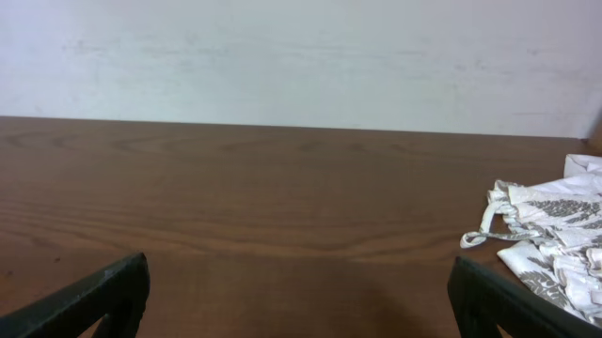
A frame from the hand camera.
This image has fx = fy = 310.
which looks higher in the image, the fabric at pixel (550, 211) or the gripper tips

The fabric at pixel (550, 211).

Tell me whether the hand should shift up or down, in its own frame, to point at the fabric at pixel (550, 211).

Down.

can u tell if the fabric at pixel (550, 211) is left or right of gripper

Right.

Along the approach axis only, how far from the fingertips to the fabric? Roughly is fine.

9 inches.

